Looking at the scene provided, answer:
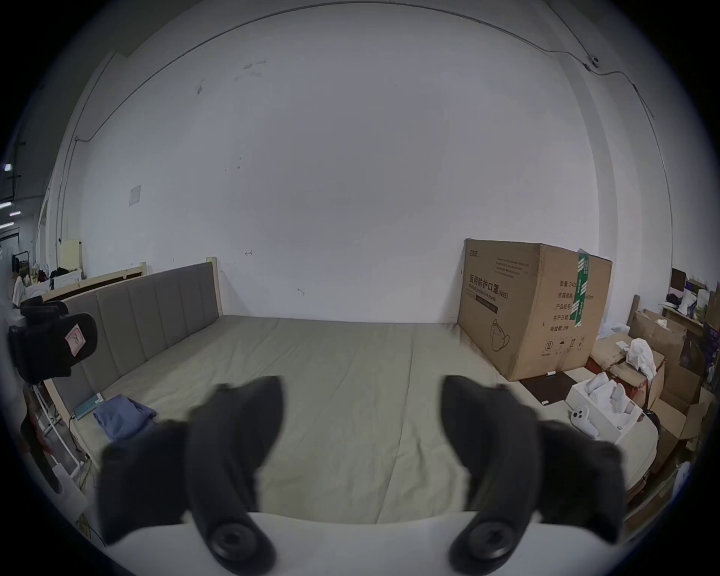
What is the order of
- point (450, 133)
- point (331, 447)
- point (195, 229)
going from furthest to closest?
point (195, 229) → point (450, 133) → point (331, 447)

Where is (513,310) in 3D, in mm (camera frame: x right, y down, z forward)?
(563, 80, 650)

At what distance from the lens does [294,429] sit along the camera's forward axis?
0.445 meters

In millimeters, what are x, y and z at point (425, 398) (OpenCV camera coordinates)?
(199, 333, 573)

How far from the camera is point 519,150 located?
0.902 metres

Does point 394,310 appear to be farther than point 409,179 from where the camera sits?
Yes

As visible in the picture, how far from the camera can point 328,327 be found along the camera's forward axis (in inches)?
43.46

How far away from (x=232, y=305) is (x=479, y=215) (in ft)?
5.288

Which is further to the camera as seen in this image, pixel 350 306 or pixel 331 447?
pixel 350 306

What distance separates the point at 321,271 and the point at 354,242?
0.810 feet

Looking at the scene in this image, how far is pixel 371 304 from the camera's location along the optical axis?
119.1 cm

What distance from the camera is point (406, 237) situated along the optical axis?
1.102 metres

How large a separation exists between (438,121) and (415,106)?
0.165 metres

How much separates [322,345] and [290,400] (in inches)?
14.50

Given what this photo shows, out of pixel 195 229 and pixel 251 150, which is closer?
pixel 251 150

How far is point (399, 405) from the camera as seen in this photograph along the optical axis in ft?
1.797

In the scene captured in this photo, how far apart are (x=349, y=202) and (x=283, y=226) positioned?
1.279 ft

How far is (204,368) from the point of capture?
0.636m

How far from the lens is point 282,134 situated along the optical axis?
0.982m

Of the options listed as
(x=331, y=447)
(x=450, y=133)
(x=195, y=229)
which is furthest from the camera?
(x=195, y=229)

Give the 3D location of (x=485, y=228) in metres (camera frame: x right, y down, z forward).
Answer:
(0.720, -0.343, 1.056)

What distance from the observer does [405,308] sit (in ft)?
3.895

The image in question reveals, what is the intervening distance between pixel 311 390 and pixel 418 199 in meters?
1.024
